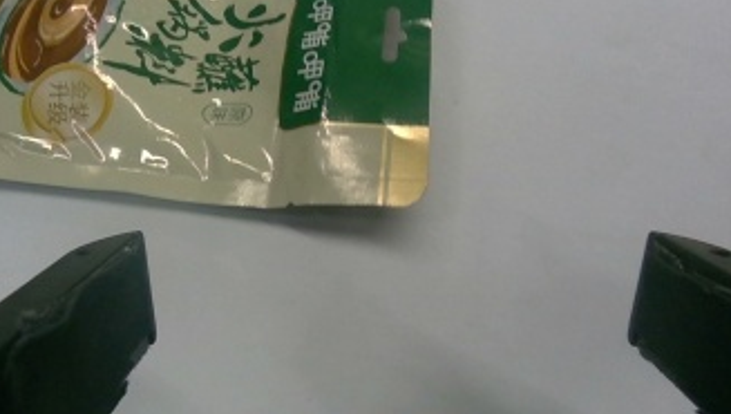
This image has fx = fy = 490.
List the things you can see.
A printed food packet, a pale surface, two dark gripper fingers

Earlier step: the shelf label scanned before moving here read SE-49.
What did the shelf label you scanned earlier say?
The shelf label read SE-49.

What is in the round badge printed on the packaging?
The round badge is gold-toned and has Chinese characters inside it.

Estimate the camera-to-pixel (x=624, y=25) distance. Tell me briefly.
Around 21.8 cm.

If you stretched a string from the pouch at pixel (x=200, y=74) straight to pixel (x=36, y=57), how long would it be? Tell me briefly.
Looks like 5.7 cm.

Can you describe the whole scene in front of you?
A shiny packet with Chinese writing lies on a plain, pale surface, partly out of view at the upper left. My two dark gripper fingers show at the lower left and lower right, with nothing held between them.

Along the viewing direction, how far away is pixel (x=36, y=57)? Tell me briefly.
The camera is 16.9 cm from pixel (x=36, y=57).

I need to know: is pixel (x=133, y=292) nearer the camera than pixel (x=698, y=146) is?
Yep.

